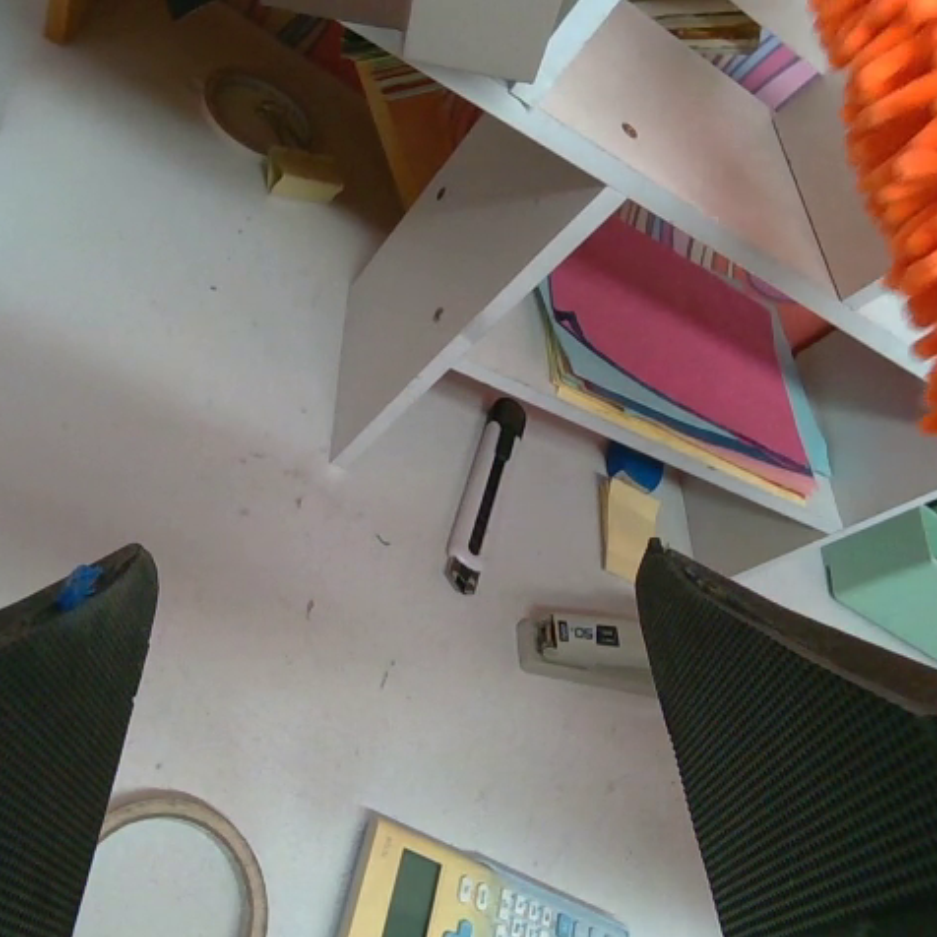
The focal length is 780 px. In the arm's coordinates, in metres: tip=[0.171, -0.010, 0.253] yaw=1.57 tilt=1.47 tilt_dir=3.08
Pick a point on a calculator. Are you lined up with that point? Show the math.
Calculator: pixel (418, 890)
Where the gripper would land if it went straight down: (103, 779)
Error right in the image ≈ 0.149 m
Error up in the image ≈ -0.037 m
Image right, in the arm's axes = (cos(yaw), sin(yaw)) = (cos(1.57), sin(1.57)) = (0.001, 1.000)
Image up, in the arm's axes = (-sin(yaw), cos(yaw)) = (-1.000, 0.001)
Move = error right × image right + error up × image up = 0.149 × (0.001, 1.000) + (-0.037) × (-1.000, 0.001) = (0.037, 0.149) m
New position = tip + move = (0.171, -0.010) + (0.037, 0.149) = (0.208, 0.139) m
Distance to move = √(0.037² + 0.149²) = 0.154 m
Lined up (within 0.02 m)? 0.154 ≥ 0.02, so no
